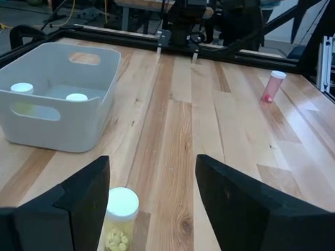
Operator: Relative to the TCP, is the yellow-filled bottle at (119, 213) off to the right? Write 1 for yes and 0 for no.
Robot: 0
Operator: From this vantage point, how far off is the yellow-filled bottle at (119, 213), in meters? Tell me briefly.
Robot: Looks like 0.176 m.
